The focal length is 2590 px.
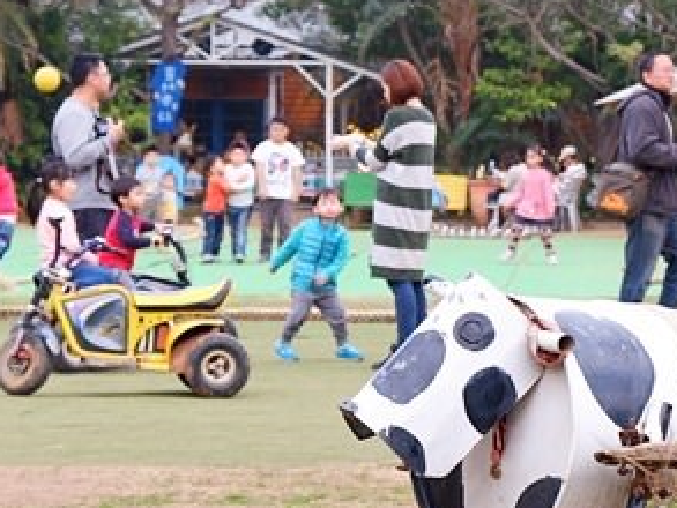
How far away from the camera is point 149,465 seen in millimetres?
10476

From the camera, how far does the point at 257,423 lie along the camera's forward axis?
1212cm

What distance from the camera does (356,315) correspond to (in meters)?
17.6

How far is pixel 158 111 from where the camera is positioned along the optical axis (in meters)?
45.6

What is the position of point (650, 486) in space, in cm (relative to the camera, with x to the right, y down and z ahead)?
(66, 49, 550)

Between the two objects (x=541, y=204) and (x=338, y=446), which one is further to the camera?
(x=541, y=204)

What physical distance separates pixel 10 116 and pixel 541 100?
9644mm

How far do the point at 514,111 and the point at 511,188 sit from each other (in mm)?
7723

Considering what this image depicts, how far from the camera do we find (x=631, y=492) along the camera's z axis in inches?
221

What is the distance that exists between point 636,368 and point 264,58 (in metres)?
42.2

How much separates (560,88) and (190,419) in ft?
115

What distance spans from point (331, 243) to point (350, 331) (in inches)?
111

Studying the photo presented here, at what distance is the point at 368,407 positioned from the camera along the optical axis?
5518 millimetres

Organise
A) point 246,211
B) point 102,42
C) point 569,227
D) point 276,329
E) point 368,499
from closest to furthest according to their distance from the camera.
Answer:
point 368,499 < point 276,329 < point 246,211 < point 569,227 < point 102,42

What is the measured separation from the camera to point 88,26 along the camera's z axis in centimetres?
4834

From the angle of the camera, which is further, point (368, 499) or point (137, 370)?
point (137, 370)

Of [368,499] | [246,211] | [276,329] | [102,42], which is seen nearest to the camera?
[368,499]

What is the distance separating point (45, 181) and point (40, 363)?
3.14 m

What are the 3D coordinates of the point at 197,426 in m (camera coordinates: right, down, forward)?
(-0.65, 0.80, 12.02)

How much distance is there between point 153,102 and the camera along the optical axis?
45851 mm

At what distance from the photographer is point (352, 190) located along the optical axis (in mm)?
40992

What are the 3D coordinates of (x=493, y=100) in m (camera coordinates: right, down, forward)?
(2.79, -2.77, 46.64)

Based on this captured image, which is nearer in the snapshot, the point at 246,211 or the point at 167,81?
the point at 246,211
